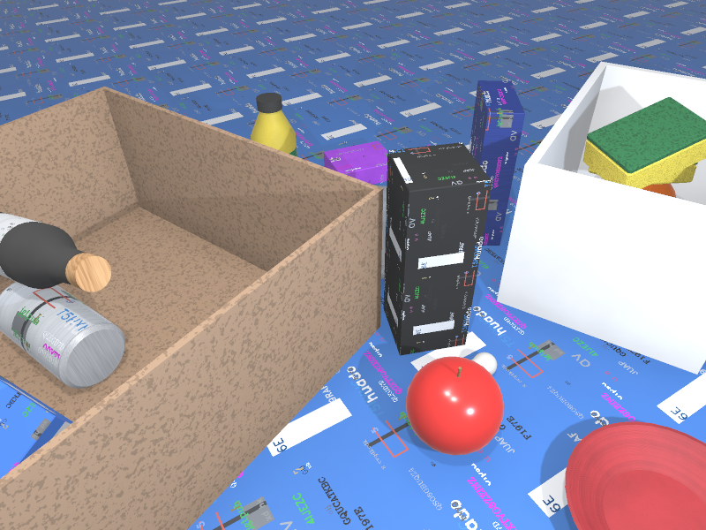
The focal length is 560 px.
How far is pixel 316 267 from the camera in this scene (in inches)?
17.18

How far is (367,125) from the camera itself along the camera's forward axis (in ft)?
3.12

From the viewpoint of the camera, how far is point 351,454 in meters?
0.47

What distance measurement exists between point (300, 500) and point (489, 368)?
0.678 feet

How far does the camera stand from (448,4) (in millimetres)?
1508

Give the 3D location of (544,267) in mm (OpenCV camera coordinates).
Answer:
(191, 2, 556)

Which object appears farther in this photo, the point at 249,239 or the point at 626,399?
the point at 249,239

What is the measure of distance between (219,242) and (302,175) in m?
0.21

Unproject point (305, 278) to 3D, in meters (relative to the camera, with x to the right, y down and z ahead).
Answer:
(-0.036, 0.011, 0.430)

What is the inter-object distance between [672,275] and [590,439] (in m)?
0.16

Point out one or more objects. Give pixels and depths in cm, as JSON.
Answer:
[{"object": "bottle", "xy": [47, 256], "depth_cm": 47.5}, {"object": "sponge", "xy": [647, 144], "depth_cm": 54.2}, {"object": "box", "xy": [359, 162], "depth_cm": 79.8}]

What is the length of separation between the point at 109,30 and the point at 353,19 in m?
0.61

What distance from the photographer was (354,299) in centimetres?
51.3

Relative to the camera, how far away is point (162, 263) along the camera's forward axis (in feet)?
2.19

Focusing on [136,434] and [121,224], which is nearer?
[136,434]

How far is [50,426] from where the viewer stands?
0.35m

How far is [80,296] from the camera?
626mm

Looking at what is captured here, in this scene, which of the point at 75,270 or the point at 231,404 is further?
the point at 75,270
